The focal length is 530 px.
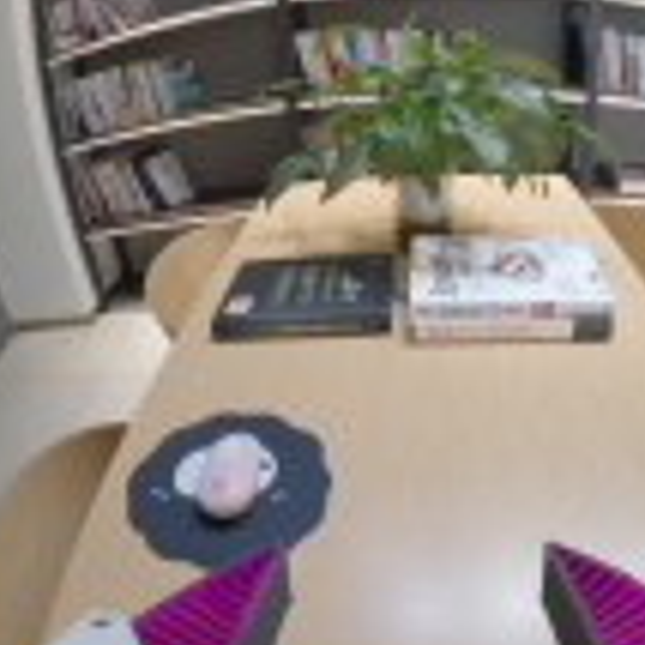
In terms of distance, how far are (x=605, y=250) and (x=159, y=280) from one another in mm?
835

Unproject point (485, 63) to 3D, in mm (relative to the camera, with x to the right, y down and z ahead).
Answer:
(240, -411, 728)

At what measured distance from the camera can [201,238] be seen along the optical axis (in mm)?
1150

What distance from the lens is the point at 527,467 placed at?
469 mm

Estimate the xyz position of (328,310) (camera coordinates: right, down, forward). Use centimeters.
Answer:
(0.7, -1.6, 69.6)

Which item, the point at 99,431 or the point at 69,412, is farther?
the point at 69,412

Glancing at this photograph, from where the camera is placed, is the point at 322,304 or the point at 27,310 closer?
the point at 322,304

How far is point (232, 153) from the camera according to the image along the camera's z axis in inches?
92.15

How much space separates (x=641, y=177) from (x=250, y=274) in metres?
1.893

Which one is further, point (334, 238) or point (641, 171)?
point (641, 171)

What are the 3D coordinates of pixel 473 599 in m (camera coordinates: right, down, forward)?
(0.113, 0.220, 0.365)

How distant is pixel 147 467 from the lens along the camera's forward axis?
539 mm

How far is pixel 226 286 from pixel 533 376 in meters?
0.511

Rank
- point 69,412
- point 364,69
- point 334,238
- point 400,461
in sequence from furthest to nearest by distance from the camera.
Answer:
point 69,412, point 334,238, point 364,69, point 400,461

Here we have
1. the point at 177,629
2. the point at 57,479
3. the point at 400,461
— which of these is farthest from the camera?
the point at 57,479

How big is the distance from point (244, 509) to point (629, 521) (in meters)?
0.354

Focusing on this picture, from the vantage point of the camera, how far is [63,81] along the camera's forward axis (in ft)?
6.673

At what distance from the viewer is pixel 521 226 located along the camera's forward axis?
92.2 centimetres

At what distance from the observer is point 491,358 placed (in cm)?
61.4

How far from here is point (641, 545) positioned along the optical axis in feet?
1.200

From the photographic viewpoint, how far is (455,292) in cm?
65.1

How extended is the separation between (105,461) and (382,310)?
1.408 ft

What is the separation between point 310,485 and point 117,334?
2.115 meters
